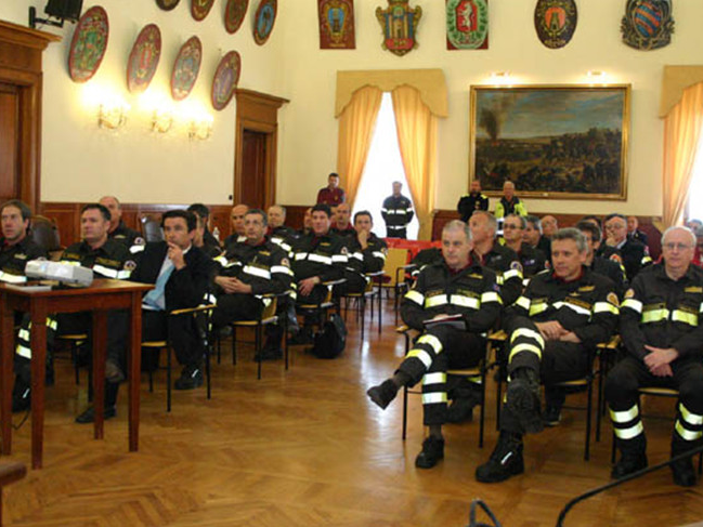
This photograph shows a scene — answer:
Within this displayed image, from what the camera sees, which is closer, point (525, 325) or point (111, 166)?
point (525, 325)

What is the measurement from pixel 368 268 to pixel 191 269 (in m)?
3.03

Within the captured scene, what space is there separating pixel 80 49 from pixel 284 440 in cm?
697

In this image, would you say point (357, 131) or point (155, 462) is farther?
point (357, 131)

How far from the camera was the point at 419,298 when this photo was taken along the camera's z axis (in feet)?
16.4

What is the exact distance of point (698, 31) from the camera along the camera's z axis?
13618 millimetres

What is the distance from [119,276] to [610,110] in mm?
10844

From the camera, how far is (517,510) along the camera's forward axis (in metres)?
3.83

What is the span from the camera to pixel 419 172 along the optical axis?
15138 mm

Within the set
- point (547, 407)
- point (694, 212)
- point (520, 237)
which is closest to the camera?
point (547, 407)

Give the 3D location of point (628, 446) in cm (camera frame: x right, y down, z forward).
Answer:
(149, 98, 433)

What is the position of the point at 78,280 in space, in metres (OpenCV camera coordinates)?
(-1.40, 0.09, 4.19)

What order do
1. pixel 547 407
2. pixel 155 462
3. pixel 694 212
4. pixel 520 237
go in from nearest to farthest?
pixel 155 462 < pixel 547 407 < pixel 520 237 < pixel 694 212

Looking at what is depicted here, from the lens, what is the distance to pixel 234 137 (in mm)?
13799

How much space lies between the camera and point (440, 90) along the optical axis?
14874mm

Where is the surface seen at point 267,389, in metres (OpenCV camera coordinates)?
(-0.63, 0.94, 6.07)

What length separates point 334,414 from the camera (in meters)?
5.39

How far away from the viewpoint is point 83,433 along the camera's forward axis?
4846mm

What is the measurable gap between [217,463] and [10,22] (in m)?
6.51

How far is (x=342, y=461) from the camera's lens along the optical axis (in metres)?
4.46

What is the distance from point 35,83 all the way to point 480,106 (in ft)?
26.4

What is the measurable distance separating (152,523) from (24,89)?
7.29 m

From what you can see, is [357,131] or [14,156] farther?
[357,131]
